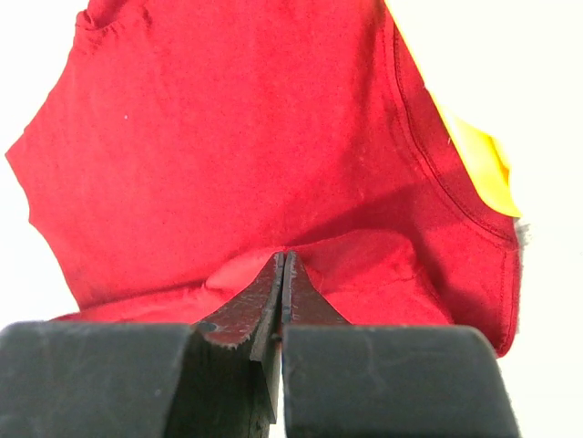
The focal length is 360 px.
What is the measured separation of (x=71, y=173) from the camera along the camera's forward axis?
0.497 metres

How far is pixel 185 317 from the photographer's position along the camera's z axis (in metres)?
0.420

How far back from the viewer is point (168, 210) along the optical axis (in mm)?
398

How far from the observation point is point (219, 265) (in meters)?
0.375

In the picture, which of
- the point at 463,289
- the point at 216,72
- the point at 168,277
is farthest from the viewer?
the point at 168,277

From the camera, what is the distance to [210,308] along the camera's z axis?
0.391m

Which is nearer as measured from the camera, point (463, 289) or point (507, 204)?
point (507, 204)

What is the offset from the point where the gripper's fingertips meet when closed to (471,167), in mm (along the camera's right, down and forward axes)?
(85, -42, 16)

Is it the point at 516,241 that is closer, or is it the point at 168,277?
the point at 516,241

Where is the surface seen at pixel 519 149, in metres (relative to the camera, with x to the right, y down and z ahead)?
(0.091, -0.028, 0.146)

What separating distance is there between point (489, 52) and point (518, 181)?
54mm

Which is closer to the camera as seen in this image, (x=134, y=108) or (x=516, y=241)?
(x=516, y=241)

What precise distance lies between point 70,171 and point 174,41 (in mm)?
285

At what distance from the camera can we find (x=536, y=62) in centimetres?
13.2

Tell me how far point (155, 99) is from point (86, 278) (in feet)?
1.161

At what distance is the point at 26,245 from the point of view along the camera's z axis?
0.666 metres

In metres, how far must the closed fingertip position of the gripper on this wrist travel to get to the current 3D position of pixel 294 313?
0.065

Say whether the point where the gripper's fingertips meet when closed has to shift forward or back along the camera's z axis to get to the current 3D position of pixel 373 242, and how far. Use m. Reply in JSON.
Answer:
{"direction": "forward", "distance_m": 0.109}

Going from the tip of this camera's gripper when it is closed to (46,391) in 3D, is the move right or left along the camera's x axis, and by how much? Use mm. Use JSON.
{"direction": "left", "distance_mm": 16}

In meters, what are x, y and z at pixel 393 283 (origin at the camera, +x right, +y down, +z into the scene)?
(0.068, 0.047, 0.257)

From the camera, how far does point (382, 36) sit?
22.5 cm

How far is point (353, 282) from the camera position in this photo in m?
0.265

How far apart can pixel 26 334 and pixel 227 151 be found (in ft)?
0.994

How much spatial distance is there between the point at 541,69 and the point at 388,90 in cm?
10.9

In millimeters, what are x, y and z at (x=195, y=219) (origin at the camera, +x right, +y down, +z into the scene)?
(-109, 2, 376)

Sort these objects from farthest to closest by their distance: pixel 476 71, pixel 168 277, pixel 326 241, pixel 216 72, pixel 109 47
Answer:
pixel 168 277 > pixel 109 47 > pixel 216 72 > pixel 326 241 > pixel 476 71

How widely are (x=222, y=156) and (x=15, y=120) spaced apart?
0.439m
